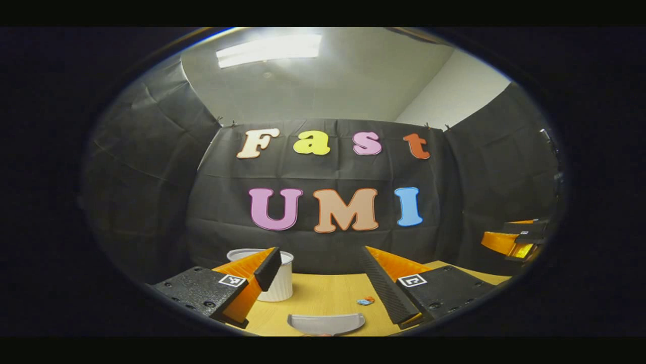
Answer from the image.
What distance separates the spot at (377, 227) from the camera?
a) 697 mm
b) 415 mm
a
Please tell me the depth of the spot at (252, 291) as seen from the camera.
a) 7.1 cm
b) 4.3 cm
a
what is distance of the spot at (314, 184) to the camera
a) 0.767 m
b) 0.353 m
a
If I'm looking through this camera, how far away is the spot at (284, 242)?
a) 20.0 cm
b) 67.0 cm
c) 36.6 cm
b
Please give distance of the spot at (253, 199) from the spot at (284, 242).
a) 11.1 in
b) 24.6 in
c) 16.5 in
a
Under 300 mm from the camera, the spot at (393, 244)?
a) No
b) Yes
a
